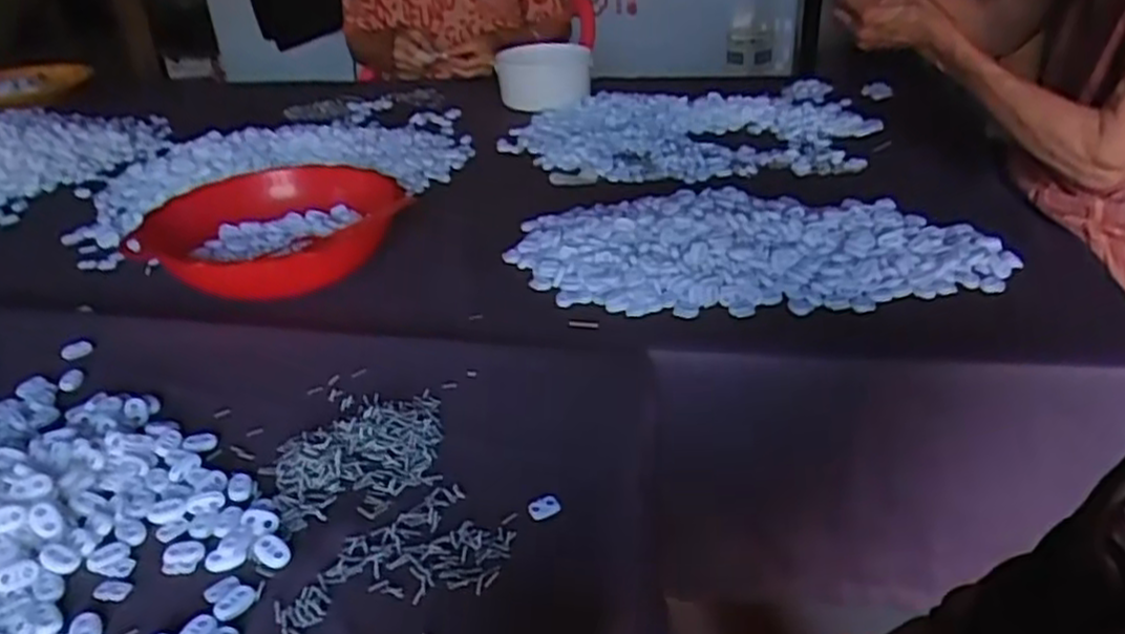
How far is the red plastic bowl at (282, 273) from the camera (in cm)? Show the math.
Edges: (124, 255), (406, 199)
Physical size ~ 28.3 cm
Size in the image = sqrt((406 - 124)**2 + (255 - 199)**2) = 288 px
Focal length ~ 810 px
Depth = focal length * physical size / size in the image = 810 * 28.3 / 288 = 79.6 cm
